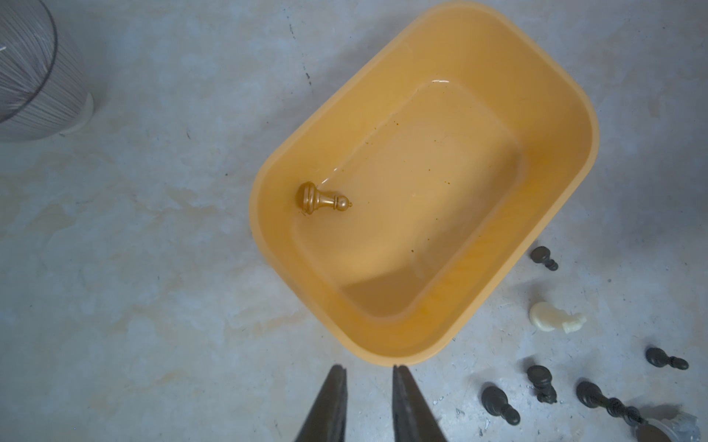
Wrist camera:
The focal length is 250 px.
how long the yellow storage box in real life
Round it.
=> around 0.24 metres
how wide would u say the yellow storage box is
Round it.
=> Around 0.16 metres across.
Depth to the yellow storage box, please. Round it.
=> It's about 0.20 metres away.
